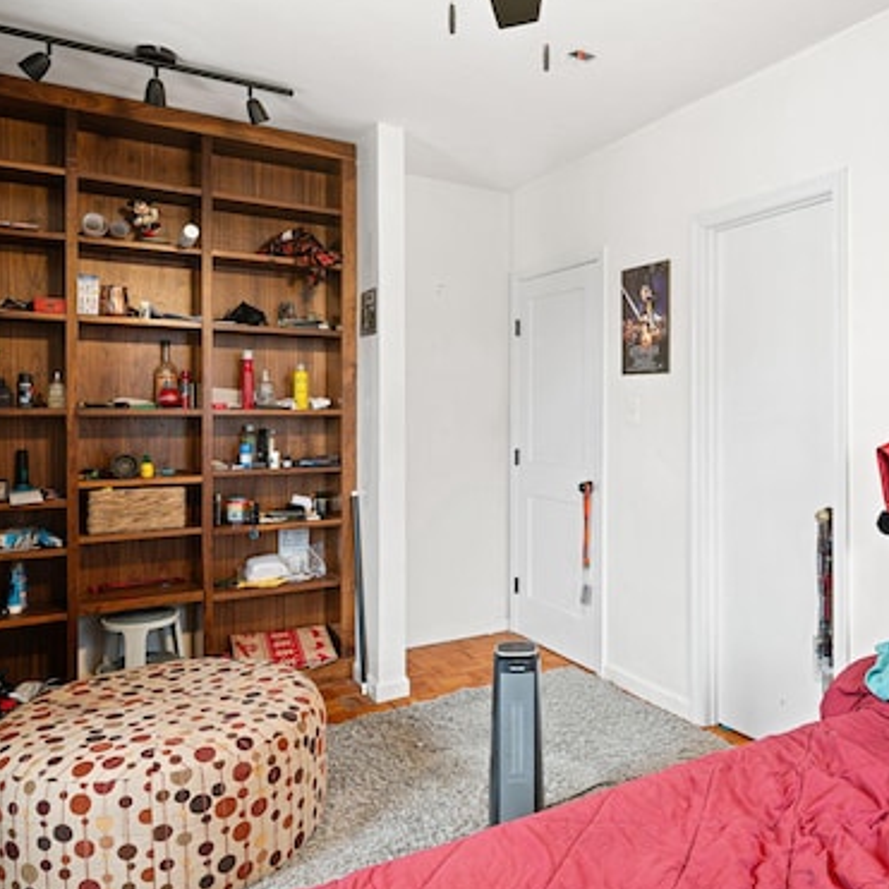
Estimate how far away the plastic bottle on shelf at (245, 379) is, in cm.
370.6
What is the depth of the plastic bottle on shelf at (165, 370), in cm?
351.8
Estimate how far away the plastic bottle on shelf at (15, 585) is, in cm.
324.0
